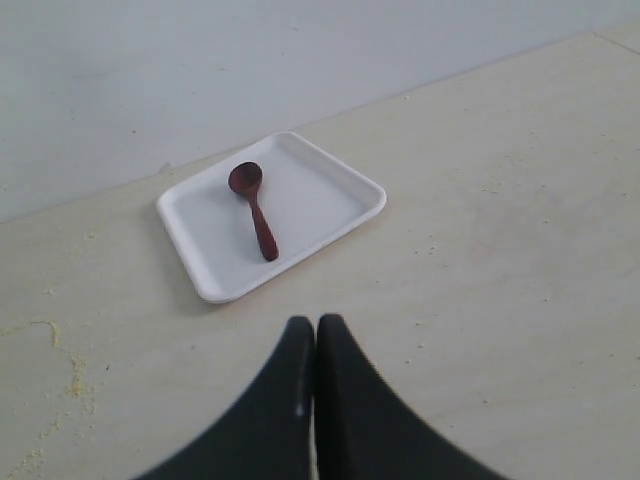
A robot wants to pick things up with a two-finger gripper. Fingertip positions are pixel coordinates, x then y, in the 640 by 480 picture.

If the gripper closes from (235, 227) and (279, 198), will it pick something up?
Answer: Yes

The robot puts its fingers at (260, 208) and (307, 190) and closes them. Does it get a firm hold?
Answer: No

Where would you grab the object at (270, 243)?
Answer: [[244, 217], [270, 206]]

